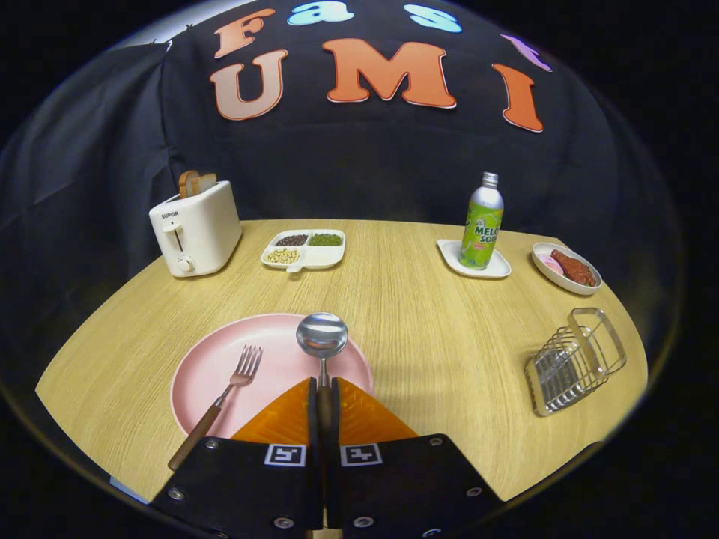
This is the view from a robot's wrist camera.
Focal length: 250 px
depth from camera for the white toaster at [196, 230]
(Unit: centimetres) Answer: Around 35.2 cm
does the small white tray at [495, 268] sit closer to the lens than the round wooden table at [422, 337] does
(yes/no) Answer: No
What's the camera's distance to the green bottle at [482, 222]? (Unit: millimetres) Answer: Around 373 mm
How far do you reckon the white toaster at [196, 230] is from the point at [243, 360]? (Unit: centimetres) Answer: Around 27.5 cm
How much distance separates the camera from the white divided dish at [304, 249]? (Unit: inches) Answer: Around 18.5 in
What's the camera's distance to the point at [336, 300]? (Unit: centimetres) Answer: Around 35.7 cm
